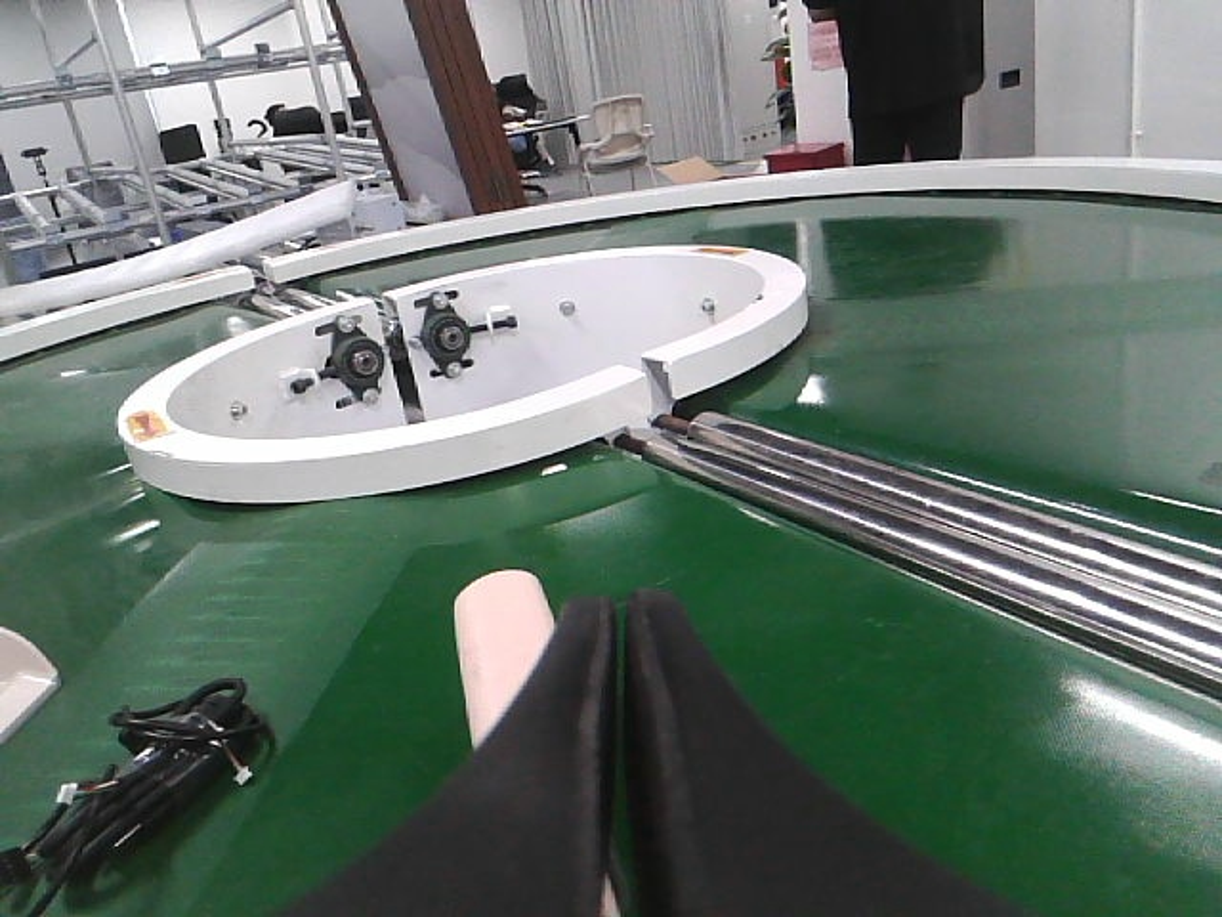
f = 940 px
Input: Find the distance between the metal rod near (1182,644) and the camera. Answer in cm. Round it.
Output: 37
